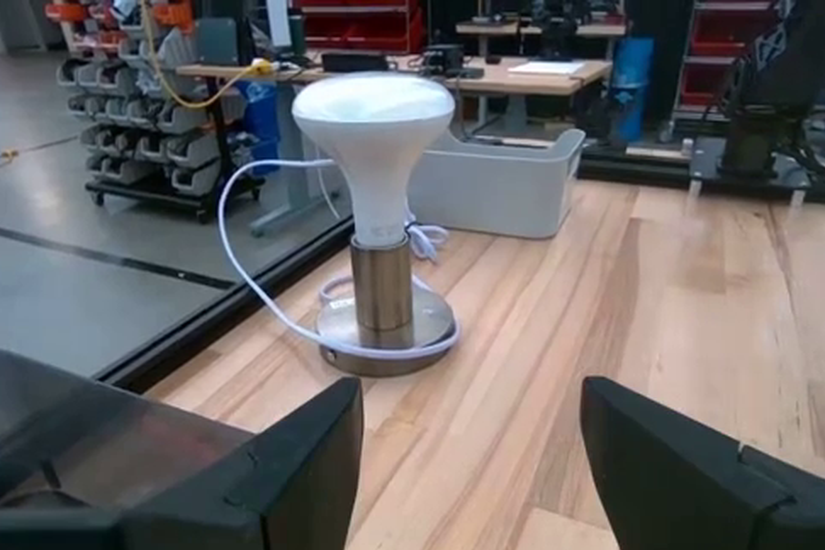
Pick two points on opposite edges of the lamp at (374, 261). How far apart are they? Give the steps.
Real size ≈ 18.5 cm
Endpoints: (373, 73), (375, 374)
Size in the image = √((375 - 373)² + (374 - 73)²) = 301 px
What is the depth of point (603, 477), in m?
0.096
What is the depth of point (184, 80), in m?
2.743
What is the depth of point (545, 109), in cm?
256.4
